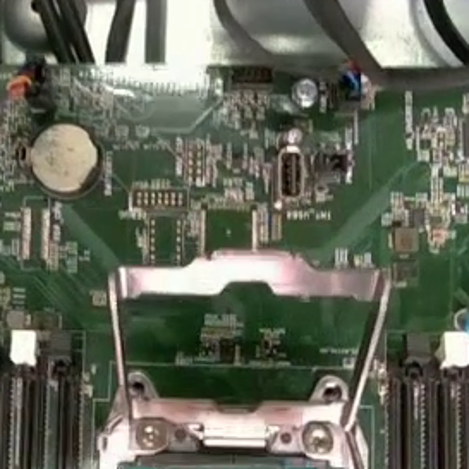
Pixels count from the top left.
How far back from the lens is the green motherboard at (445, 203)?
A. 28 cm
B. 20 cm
B
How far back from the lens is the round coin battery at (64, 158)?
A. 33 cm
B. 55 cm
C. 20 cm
C
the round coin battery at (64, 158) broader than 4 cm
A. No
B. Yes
A
